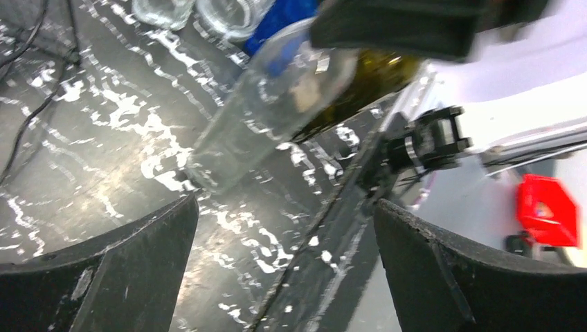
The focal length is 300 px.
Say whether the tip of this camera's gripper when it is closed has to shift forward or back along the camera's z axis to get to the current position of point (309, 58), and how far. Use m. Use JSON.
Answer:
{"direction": "forward", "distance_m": 0.021}

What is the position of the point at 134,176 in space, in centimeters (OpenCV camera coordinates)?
(-16.7, 0.8, 32.4)

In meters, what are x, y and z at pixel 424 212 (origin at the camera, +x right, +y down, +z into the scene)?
(0.258, 0.083, 0.564)

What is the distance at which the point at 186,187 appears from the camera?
35.0cm

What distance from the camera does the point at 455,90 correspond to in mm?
691

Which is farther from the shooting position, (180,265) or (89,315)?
(180,265)

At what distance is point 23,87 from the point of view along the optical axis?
0.954 ft

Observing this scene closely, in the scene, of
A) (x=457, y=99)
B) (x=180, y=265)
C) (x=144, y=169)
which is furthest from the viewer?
(x=457, y=99)

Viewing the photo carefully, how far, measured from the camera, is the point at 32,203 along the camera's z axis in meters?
0.274

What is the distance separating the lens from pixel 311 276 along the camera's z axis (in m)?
0.410

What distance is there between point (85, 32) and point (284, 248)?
34.7 centimetres

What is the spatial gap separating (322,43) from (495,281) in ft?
0.431

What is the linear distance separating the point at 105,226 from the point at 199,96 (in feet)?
0.614

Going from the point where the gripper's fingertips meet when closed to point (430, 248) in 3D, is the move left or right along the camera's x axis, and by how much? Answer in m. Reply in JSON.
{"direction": "right", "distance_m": 0.046}

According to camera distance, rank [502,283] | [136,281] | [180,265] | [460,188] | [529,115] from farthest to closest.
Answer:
[460,188] → [529,115] → [180,265] → [136,281] → [502,283]

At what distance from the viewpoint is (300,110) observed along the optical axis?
19.1cm

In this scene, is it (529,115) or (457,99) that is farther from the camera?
(457,99)

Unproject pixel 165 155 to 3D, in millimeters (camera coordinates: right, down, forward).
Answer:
(-141, -16, 346)

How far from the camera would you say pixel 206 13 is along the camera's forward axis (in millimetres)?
400

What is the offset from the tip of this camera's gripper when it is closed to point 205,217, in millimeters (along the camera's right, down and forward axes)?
(-95, 40, 204)

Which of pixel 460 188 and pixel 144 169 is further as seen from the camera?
pixel 460 188

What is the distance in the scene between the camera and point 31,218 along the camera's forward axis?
10.69 inches

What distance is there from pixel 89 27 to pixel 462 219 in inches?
28.03

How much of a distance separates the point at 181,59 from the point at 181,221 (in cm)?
31.4

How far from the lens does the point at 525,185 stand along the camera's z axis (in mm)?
746

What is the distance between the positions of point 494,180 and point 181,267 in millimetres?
824

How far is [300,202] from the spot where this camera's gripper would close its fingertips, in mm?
280
